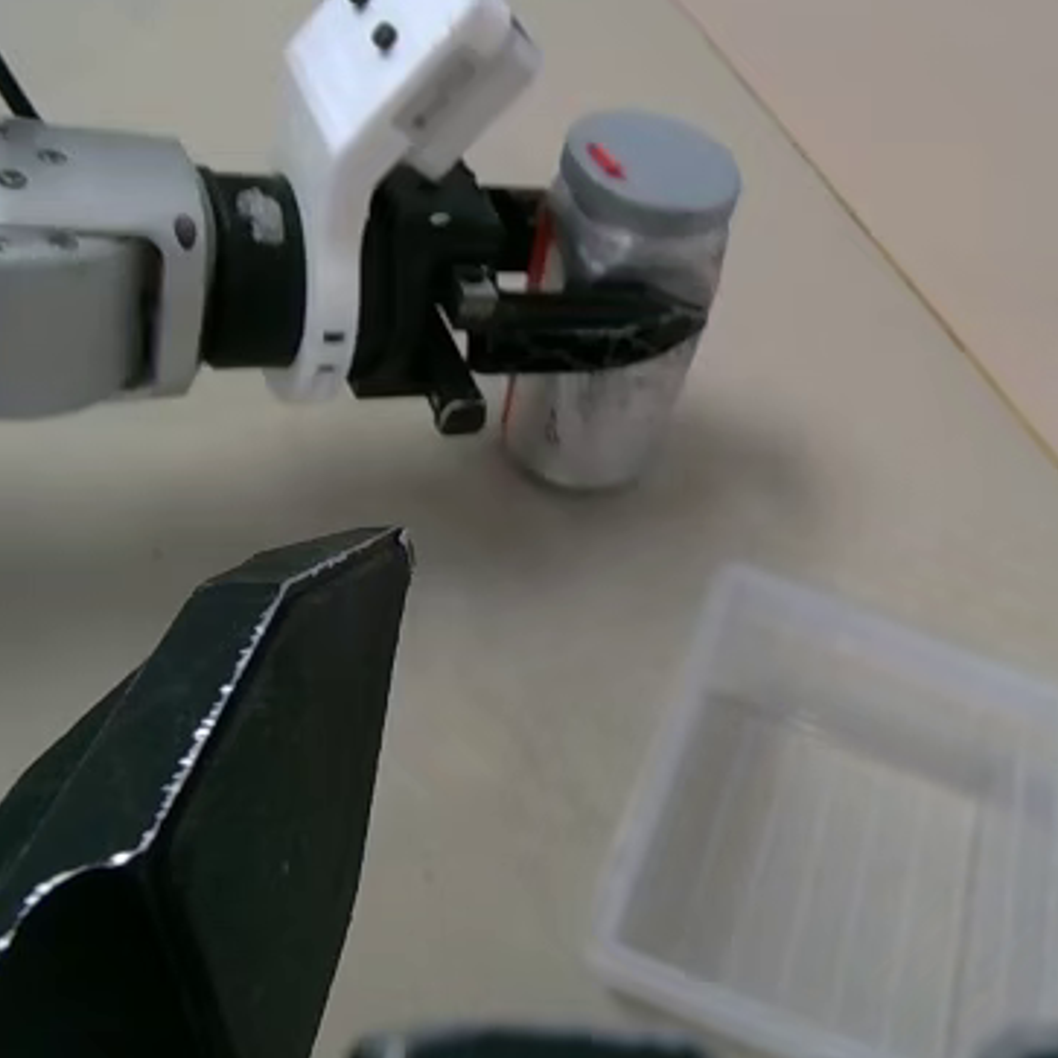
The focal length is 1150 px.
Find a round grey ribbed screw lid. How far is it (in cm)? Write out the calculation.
Position in the image: (657, 176)
Endpoints: (564, 152), (734, 194)
Apparent span = √((734 - 564)² + (194 - 152)²) = 175 px
Physical span ≈ 4.8 cm
Depth = focal length · physical span / apparent span = 1150 · 4.8 / 175 = 31.5 cm
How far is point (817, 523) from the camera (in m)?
0.393
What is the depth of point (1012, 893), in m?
0.307
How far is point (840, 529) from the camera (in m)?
0.395
